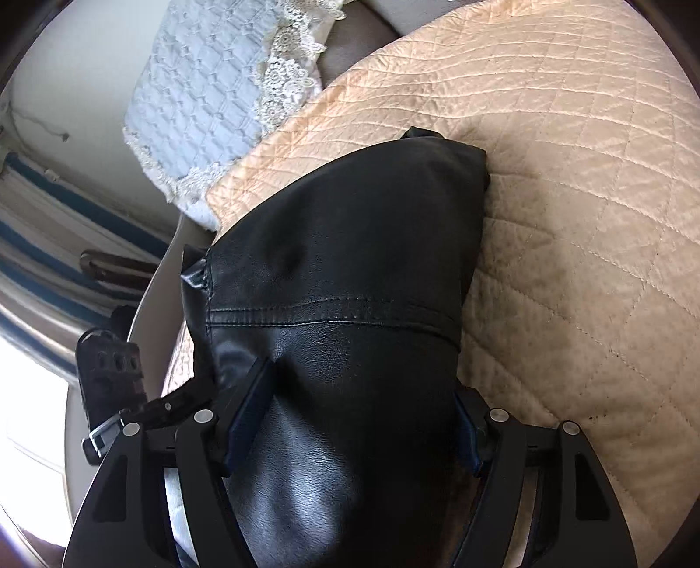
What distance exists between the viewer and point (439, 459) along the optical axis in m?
0.08

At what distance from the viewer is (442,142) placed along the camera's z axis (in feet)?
0.45

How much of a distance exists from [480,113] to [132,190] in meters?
1.62

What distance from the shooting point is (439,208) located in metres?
0.11

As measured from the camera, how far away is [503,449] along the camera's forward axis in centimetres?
5.6

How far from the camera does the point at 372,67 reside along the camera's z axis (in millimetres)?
285

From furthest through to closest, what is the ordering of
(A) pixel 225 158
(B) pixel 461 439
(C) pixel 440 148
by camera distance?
(A) pixel 225 158
(C) pixel 440 148
(B) pixel 461 439

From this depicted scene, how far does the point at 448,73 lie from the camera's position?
20.5cm

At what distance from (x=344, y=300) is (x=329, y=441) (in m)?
0.05

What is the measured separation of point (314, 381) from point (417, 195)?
8.9cm

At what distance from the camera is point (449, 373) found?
0.299 ft

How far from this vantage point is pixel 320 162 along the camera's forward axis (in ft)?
0.99

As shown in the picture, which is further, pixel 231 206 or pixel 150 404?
pixel 231 206

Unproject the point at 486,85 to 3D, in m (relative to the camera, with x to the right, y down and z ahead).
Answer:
(0.119, -0.180, 0.157)

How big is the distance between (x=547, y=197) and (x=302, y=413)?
146 mm

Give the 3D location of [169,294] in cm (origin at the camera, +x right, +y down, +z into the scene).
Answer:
(-50.2, 0.4, 63.5)

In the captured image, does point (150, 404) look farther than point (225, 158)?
No

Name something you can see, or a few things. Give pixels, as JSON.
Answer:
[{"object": "bright window", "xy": [28, 419]}]
